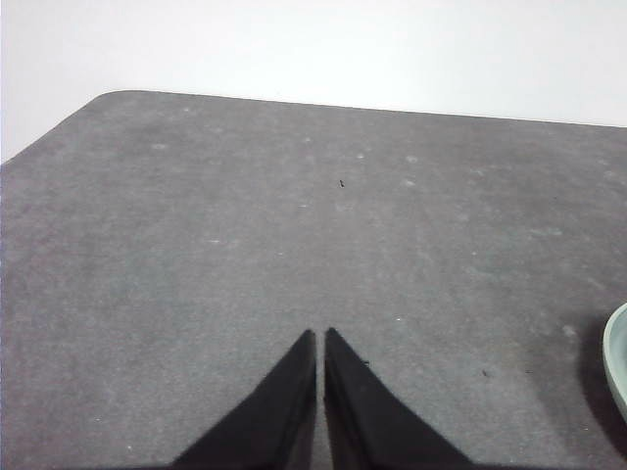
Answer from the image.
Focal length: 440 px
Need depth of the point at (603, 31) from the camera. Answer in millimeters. 663 mm
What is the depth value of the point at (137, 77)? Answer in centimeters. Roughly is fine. 67 cm
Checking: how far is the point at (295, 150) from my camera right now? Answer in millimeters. 541 mm
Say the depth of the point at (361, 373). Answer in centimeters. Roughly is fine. 9 cm
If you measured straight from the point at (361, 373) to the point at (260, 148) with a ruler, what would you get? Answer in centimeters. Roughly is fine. 47 cm
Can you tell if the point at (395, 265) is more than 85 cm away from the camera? no
